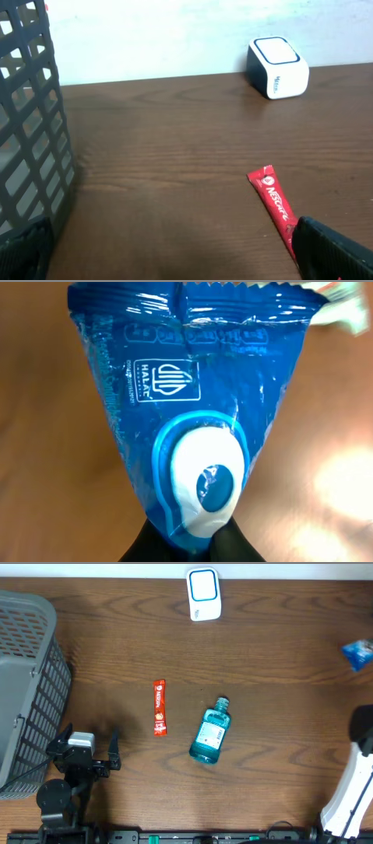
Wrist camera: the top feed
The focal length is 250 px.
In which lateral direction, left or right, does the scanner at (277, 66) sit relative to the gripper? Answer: right
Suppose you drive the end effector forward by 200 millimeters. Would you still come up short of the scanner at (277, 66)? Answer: yes
